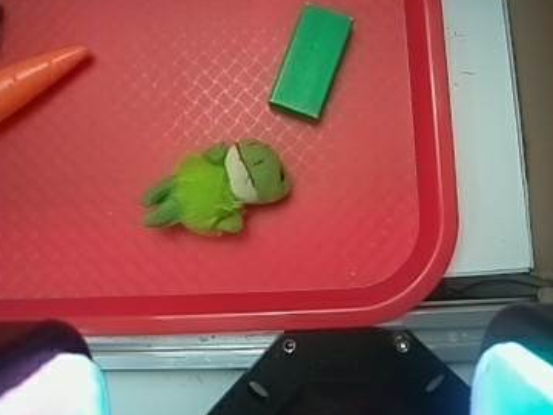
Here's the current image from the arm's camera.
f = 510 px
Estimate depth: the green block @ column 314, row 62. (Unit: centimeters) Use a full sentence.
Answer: Measured from the camera, the green block @ column 314, row 62 is 28.1 centimeters away.
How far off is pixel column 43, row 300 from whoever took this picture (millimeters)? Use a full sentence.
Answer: The depth of pixel column 43, row 300 is 293 millimeters.
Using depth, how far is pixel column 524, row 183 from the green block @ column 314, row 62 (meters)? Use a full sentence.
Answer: The vector from pixel column 524, row 183 to the green block @ column 314, row 62 has a length of 0.141 meters.
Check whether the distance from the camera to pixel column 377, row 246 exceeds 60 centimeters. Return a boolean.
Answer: False
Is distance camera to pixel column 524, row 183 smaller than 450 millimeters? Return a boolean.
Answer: True
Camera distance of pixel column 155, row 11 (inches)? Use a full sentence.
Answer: The distance between the lens and pixel column 155, row 11 is 11.6 inches.
